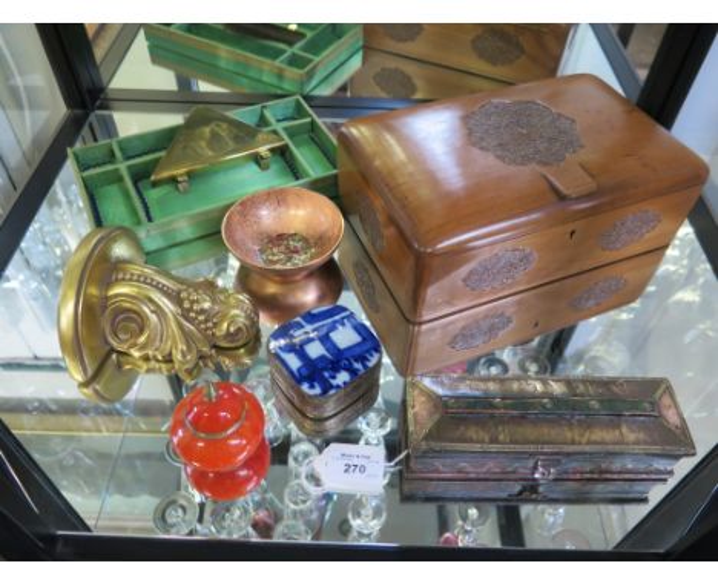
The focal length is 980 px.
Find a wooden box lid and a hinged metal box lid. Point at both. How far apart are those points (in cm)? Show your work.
Wooden box lid: at (514, 161), depth ≈ 78.8 cm
Hinged metal box lid: at (543, 428), depth ≈ 73.3 cm
Offset across the image ≈ 20.7 cm
Depth offset = 78.8 - 73.3 = 5.5 cm
Total distance = √(offset across the image² + depth offset²) = √(20.7² + 5.5²) = 21.4 cm
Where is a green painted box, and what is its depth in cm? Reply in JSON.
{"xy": [207, 192], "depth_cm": 93.4}
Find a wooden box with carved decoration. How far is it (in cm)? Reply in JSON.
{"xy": [507, 213], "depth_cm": 74.9}
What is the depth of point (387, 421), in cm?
79.4
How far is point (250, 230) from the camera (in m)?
0.848
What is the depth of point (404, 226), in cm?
75.2
